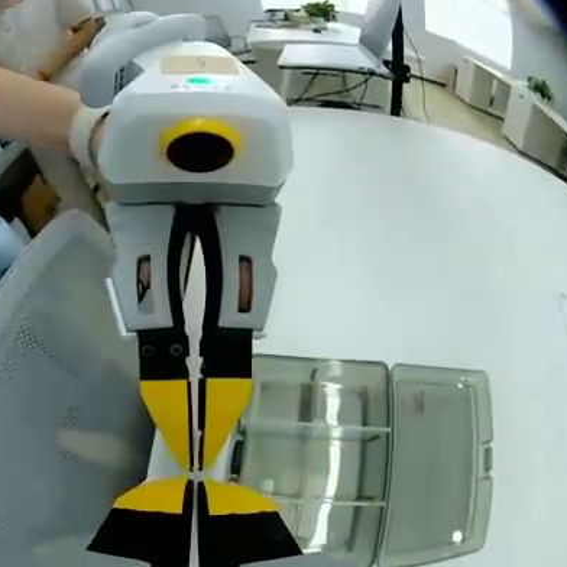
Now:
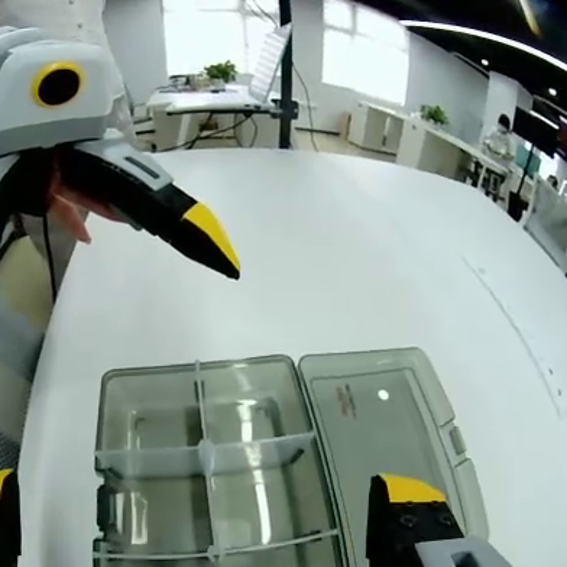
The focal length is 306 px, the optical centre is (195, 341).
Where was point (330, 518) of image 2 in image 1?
[383, 492]
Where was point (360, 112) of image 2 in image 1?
[467, 67]
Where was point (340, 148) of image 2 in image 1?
[448, 103]
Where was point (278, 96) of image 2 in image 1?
[390, 58]
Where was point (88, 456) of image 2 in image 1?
hidden
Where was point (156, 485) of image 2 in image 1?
[269, 441]
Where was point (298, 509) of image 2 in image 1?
[364, 478]
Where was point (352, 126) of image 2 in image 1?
[458, 80]
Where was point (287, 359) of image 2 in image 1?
[383, 365]
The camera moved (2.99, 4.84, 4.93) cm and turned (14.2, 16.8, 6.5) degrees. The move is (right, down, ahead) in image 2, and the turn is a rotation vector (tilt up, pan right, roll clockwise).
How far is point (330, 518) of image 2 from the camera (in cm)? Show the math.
In image 1: (383, 492)
Lens distortion: too large to triangulate
Depth by eye: about 12.3 cm
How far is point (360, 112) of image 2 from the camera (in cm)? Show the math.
In image 1: (467, 67)
Lens distortion: too large to triangulate
Depth by eye: about 292.3 cm
